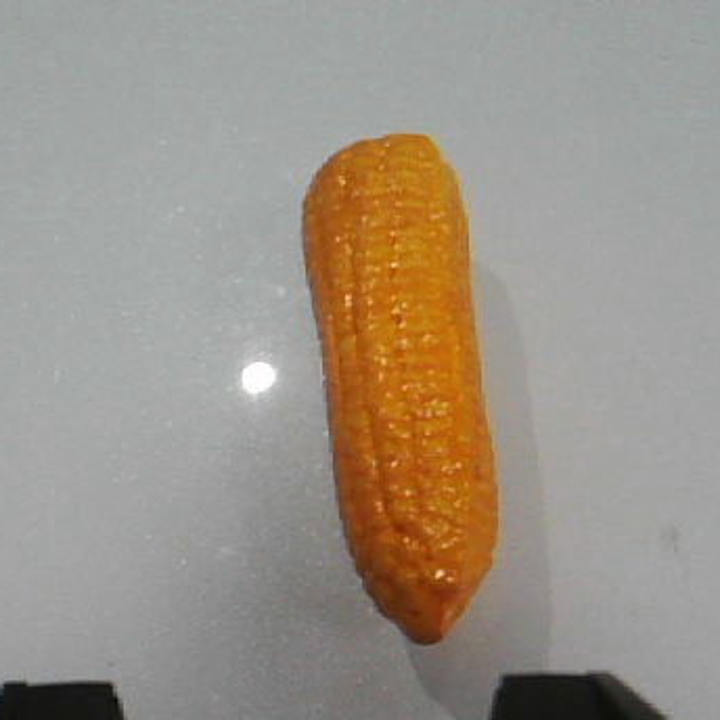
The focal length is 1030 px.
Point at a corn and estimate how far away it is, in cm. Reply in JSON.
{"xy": [384, 214], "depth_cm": 26.2}
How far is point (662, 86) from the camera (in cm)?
31.0
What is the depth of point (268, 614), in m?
0.274
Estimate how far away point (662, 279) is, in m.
0.285
